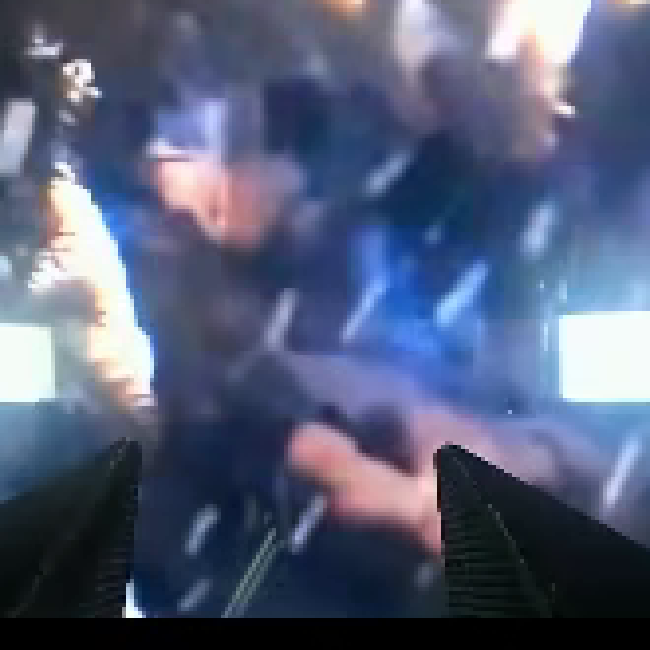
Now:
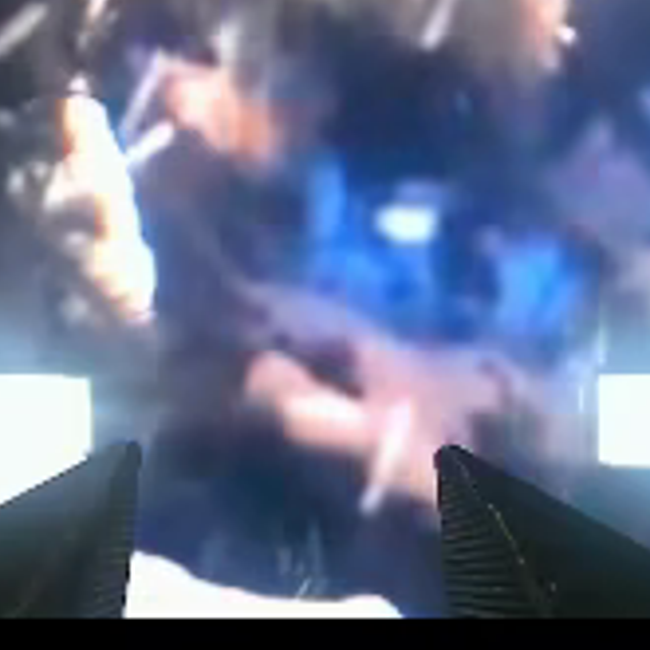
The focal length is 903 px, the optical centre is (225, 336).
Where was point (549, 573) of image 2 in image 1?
on the gripper
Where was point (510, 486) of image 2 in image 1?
on the gripper
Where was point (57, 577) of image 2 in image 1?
on the gripper
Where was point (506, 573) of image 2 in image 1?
on the gripper
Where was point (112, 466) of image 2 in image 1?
on the gripper
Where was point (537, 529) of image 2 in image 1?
on the gripper
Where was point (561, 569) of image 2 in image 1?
on the gripper
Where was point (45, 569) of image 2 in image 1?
on the gripper
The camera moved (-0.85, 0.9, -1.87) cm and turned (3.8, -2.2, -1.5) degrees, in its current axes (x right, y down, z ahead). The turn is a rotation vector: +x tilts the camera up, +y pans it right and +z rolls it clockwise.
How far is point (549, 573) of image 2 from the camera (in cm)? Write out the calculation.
In image 1: it moves with the camera, so can't triangulate
Depth by eye ~ 11.5 cm
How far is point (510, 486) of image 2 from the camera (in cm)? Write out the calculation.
In image 1: it moves with the camera, so can't triangulate
Depth by eye ~ 14.1 cm
